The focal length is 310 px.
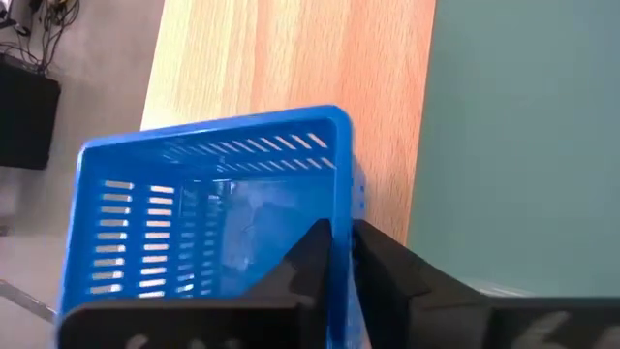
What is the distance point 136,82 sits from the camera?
1.782 meters

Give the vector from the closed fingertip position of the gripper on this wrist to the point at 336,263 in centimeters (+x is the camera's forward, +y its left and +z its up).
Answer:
(-2.1, 0.3, -0.5)

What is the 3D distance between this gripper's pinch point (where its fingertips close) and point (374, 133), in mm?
67

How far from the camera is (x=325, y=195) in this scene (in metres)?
0.164

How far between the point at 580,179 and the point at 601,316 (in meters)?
0.267

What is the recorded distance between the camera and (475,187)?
0.268m

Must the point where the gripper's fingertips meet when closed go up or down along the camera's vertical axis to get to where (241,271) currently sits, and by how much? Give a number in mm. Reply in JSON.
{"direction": "down", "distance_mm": 36}

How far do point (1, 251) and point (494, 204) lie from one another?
120.18 inches

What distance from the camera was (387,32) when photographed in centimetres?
16.0

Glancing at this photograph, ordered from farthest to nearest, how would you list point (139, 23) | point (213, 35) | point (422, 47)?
point (139, 23), point (213, 35), point (422, 47)

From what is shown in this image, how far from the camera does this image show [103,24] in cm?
197.0

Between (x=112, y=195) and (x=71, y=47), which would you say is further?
(x=71, y=47)

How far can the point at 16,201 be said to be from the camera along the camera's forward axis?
2163mm

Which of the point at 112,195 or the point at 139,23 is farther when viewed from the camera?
the point at 139,23

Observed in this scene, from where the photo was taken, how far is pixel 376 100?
15.9 centimetres

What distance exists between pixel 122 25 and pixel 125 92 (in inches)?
17.25

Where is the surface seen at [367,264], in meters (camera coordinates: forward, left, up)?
(0.082, -0.014, -0.023)

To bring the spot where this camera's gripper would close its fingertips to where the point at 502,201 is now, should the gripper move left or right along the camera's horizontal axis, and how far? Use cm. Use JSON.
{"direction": "right", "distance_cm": 14.7}

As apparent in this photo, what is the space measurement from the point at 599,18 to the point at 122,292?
380 millimetres

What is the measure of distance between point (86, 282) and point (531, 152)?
0.314 m

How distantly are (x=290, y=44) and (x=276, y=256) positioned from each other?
0.401 feet

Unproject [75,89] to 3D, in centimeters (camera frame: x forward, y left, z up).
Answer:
(202.6, 155.2, 57.3)

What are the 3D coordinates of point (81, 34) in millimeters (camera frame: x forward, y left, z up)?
(2058, 1532, 948)

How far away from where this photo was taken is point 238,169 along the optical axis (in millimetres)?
164

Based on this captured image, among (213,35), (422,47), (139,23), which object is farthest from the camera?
(139,23)

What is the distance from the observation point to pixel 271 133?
111 millimetres
